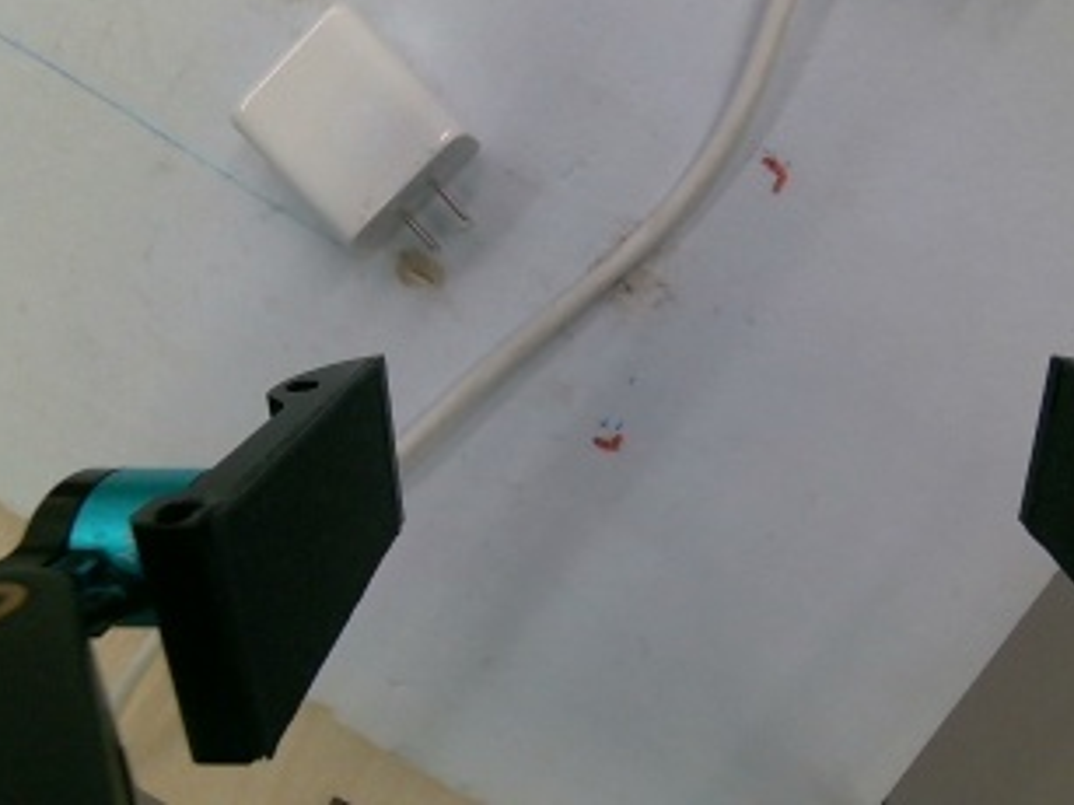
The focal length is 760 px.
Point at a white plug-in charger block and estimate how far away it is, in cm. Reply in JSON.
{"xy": [351, 131], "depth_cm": 20.6}
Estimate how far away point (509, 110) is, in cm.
22.8
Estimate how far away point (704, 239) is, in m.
0.23
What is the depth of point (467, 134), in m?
0.21
